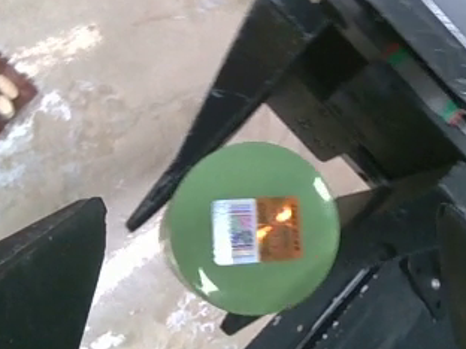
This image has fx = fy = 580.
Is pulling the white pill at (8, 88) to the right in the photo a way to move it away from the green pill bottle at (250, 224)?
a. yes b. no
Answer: b. no
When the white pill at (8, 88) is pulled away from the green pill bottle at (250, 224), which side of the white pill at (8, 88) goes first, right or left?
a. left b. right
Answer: a. left
